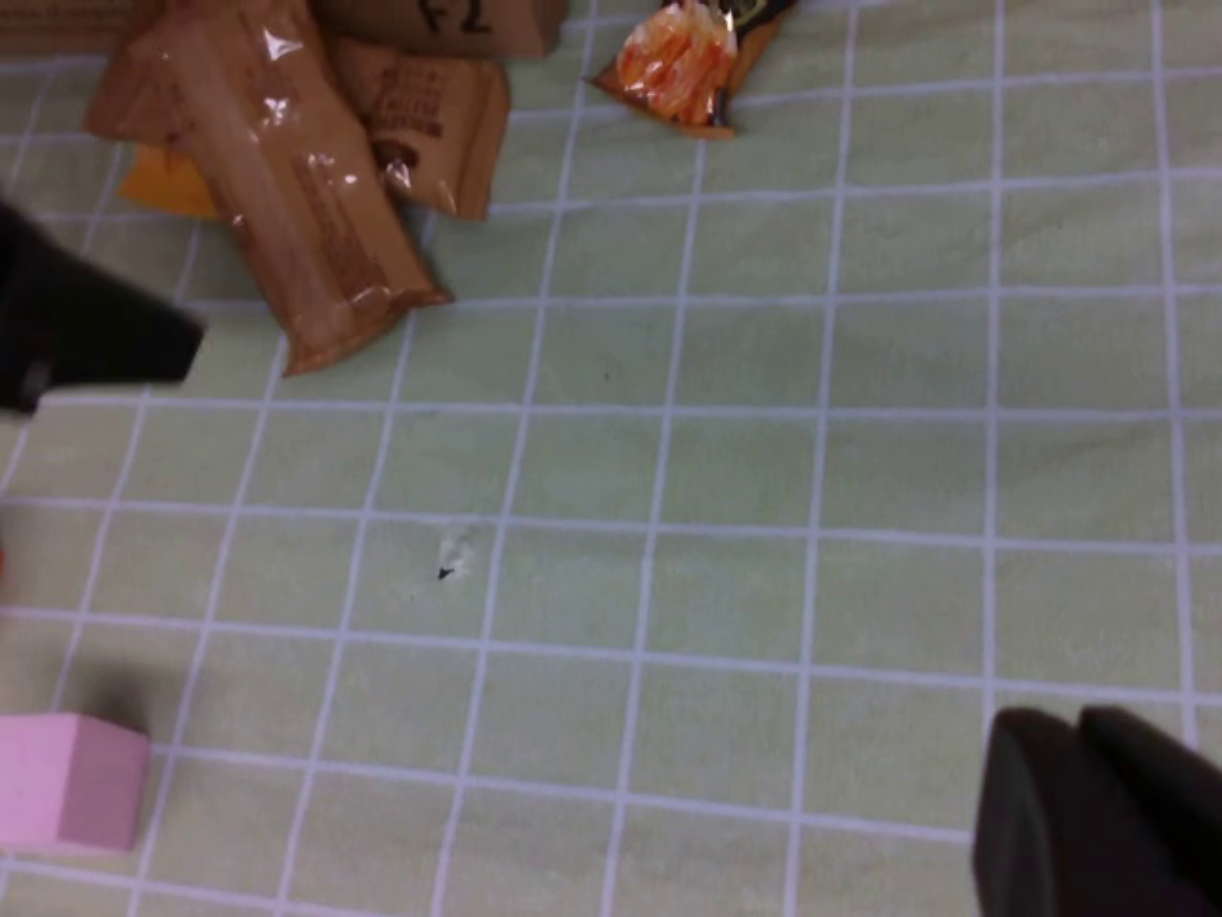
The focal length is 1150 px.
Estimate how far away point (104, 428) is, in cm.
41.6
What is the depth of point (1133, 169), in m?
0.357
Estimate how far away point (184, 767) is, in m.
0.358
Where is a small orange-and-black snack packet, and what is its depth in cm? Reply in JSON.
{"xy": [680, 65], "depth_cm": 39.5}
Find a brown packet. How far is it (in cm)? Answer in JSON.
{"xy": [273, 138], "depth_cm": 40.8}
